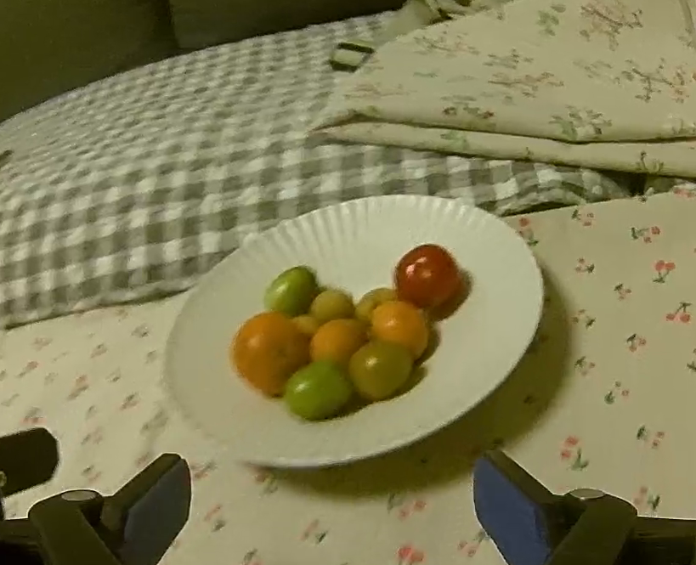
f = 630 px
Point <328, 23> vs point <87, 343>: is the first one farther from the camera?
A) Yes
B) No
A) Yes
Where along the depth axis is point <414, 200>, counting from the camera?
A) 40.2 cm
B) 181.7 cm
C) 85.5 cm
A) 40.2 cm
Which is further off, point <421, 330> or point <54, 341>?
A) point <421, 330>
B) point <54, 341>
B) point <54, 341>
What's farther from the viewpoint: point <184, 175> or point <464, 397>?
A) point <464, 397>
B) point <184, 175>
B) point <184, 175>
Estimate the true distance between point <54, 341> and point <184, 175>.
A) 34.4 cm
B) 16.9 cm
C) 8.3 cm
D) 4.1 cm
B) 16.9 cm
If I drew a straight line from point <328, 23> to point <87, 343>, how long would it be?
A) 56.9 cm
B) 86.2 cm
A) 56.9 cm
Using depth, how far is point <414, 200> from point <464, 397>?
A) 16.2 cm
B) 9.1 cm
A) 16.2 cm
